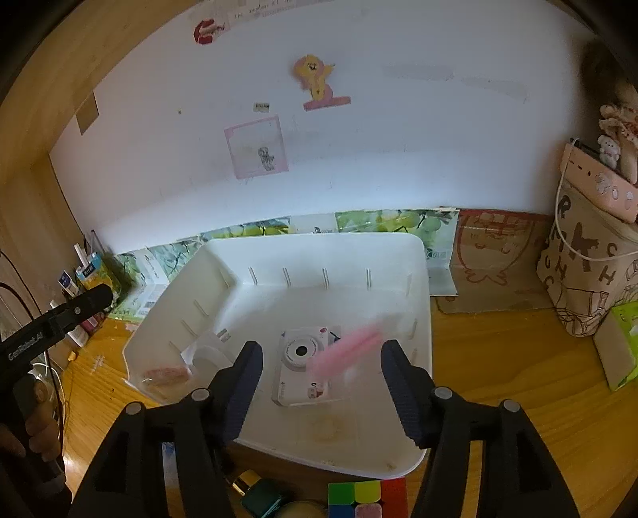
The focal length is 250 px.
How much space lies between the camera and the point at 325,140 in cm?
23.9

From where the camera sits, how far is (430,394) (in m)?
0.075

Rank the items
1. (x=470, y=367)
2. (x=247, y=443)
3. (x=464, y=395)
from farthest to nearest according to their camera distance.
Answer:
(x=470, y=367) → (x=464, y=395) → (x=247, y=443)

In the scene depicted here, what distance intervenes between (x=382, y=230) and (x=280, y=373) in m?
0.208

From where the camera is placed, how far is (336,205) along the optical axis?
29.3 centimetres

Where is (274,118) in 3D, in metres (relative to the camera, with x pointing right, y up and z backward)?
(-0.055, 0.182, -0.226)

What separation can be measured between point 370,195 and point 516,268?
0.846ft

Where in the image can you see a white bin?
[419, 287]

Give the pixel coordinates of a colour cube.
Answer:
(367, 498)

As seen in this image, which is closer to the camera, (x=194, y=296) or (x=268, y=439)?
(x=268, y=439)

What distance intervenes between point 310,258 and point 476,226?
9.03 inches

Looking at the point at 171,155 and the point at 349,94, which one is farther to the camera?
the point at 171,155

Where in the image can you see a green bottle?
(259,500)

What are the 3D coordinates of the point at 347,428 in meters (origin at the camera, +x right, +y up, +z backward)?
(0.023, -0.138, -0.202)

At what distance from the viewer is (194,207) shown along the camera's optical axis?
0.318m

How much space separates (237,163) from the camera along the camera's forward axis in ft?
0.879

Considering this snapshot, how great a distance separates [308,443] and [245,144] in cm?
33.1

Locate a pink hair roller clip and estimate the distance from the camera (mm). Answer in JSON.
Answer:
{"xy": [351, 353], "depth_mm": 238}

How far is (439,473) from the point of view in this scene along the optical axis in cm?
4.3

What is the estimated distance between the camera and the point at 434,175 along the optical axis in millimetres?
244

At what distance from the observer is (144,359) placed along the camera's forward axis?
0.762 feet

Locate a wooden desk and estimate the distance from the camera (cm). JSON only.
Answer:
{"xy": [518, 379], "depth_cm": 18.8}

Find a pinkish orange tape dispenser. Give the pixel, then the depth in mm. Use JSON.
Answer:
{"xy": [166, 375], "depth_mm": 245}
